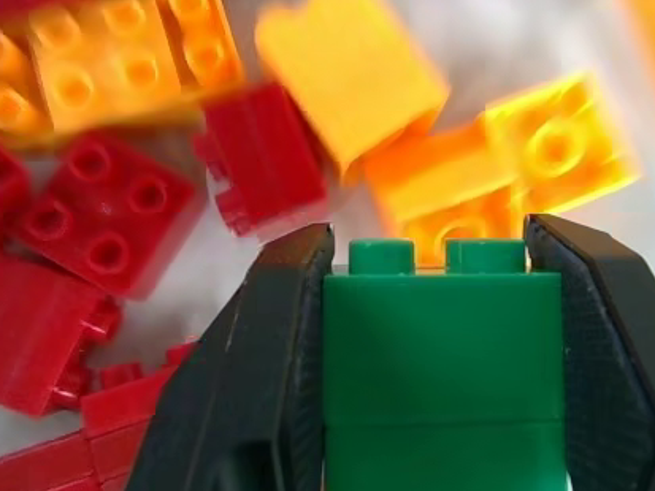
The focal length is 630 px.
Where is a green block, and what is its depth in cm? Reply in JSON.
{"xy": [457, 346], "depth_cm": 8.1}
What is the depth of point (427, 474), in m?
0.078
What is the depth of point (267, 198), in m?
0.138
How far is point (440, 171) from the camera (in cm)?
14.1
